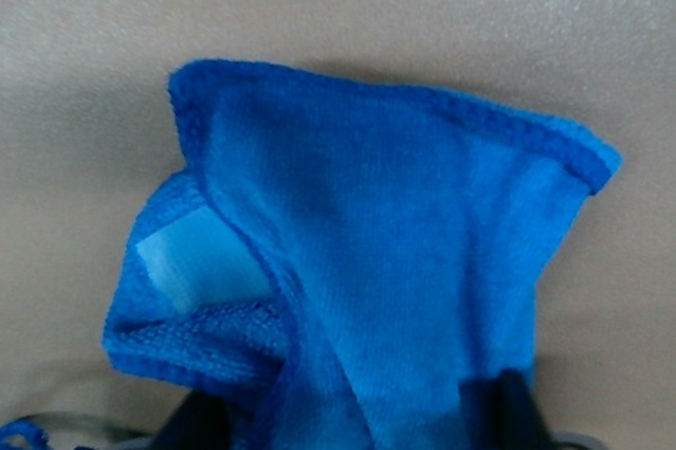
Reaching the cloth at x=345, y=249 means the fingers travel 1 millimetre left, 52 millimetres up and 40 millimetres back.
